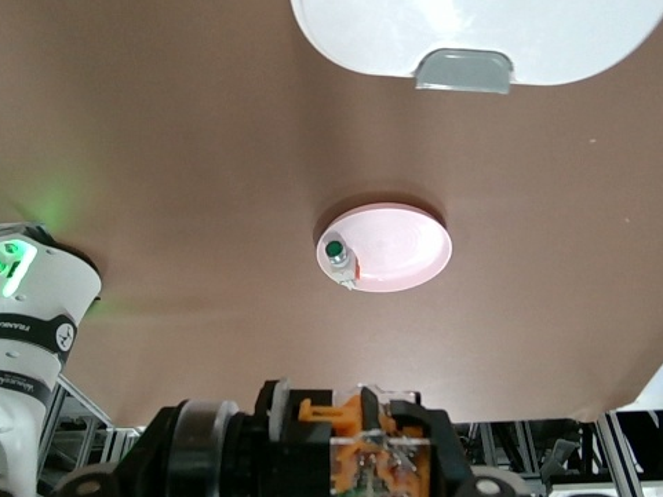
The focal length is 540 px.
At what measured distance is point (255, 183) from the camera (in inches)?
25.88

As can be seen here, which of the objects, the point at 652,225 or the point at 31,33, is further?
the point at 652,225

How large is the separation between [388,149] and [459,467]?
52.0cm

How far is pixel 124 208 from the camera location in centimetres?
69.3

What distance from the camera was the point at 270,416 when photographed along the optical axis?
13.3cm

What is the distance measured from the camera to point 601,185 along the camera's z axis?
0.657 meters

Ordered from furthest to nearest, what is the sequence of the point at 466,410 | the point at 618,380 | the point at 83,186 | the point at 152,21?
1. the point at 466,410
2. the point at 618,380
3. the point at 83,186
4. the point at 152,21

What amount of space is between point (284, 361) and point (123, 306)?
31.4cm

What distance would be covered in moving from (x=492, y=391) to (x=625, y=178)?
619 mm

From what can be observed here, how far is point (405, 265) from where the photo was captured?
2.521 ft

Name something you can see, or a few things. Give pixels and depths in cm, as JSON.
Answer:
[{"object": "orange switch", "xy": [346, 468], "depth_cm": 12.5}]

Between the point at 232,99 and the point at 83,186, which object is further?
the point at 83,186

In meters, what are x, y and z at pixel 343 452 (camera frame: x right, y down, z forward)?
(0.003, 0.048, 0.125)

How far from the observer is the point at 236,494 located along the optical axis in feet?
0.414

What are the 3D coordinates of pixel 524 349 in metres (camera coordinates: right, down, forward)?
(0.358, 0.187, 0.985)

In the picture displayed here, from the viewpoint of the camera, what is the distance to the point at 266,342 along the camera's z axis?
96.2 cm

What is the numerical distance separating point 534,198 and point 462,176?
105mm

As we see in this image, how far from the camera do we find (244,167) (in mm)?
637
